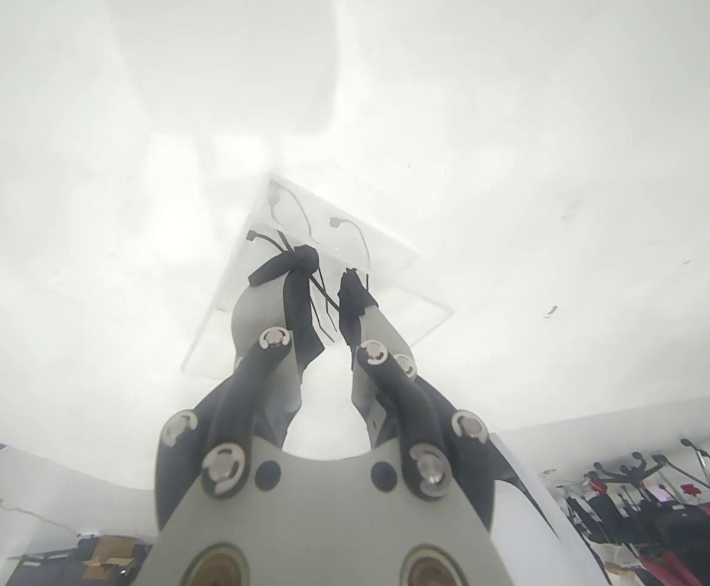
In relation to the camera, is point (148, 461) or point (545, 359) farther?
point (148, 461)

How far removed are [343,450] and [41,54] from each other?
376mm

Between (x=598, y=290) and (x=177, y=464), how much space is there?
246mm

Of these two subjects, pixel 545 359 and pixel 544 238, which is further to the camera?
pixel 545 359

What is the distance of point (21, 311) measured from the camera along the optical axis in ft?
0.45

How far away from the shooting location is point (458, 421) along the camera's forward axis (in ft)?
0.26

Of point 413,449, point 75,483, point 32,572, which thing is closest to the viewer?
point 413,449

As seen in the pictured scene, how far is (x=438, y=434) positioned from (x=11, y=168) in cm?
18.3

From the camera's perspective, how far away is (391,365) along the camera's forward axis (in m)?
0.09

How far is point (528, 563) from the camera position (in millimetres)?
323

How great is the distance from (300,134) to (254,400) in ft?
0.33

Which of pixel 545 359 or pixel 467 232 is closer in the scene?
pixel 467 232

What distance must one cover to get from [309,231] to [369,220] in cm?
3.1

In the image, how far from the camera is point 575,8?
9.6 cm

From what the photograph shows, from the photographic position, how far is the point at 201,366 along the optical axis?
0.629 ft

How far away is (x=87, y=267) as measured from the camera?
0.416 feet

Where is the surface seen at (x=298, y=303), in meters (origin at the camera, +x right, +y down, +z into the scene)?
(-0.024, 0.004, 0.110)

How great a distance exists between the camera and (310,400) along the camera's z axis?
0.24 metres

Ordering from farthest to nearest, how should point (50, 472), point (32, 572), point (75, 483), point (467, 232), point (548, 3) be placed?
point (32, 572)
point (75, 483)
point (50, 472)
point (467, 232)
point (548, 3)

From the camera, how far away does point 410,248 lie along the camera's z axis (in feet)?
0.49

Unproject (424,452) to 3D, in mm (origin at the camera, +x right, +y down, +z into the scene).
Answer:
(15, 37, 65)

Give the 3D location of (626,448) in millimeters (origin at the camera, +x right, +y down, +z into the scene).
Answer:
(2496, 1435, 2816)

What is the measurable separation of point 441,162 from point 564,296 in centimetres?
13.8
